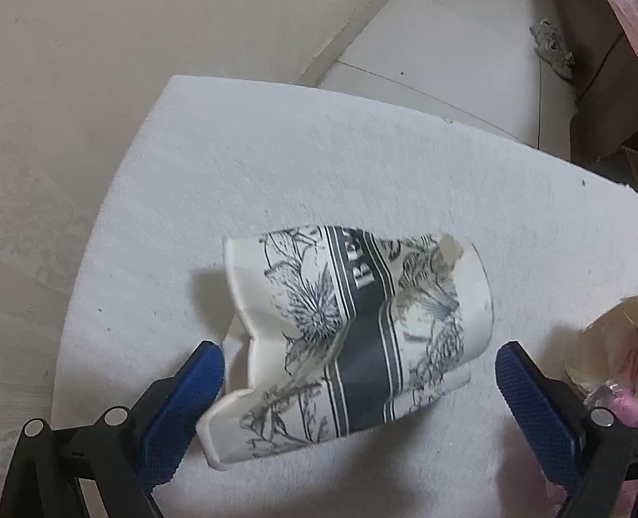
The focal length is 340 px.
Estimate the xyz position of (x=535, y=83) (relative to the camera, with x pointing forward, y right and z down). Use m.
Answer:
(0.821, 0.676, -0.569)

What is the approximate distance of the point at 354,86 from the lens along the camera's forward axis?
0.748 meters

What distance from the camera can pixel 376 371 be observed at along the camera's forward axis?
0.077 metres

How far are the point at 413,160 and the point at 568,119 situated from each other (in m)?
1.015

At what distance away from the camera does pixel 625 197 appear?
15.7 cm

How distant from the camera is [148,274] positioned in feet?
0.431

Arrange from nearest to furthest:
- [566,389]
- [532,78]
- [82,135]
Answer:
[566,389] → [82,135] → [532,78]

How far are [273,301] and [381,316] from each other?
36mm

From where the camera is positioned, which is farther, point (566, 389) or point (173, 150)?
point (173, 150)

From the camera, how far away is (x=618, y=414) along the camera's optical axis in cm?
7.7

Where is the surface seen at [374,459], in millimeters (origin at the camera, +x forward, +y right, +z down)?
(112, 19, 76)

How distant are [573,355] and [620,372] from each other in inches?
1.09

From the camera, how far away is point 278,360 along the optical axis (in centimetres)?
10.1

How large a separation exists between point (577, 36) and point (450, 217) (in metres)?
1.363

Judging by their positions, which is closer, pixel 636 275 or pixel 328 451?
pixel 328 451

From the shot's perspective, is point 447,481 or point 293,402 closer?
point 293,402

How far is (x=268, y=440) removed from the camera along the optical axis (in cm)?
7.5

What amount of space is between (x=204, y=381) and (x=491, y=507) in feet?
0.419

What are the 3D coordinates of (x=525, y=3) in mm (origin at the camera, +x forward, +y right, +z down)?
(1043, 931, -1225)

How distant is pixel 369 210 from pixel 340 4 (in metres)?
0.744

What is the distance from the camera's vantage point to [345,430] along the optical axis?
3.13 inches

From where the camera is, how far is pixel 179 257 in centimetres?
13.4

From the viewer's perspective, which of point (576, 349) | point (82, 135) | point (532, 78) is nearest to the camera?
point (576, 349)
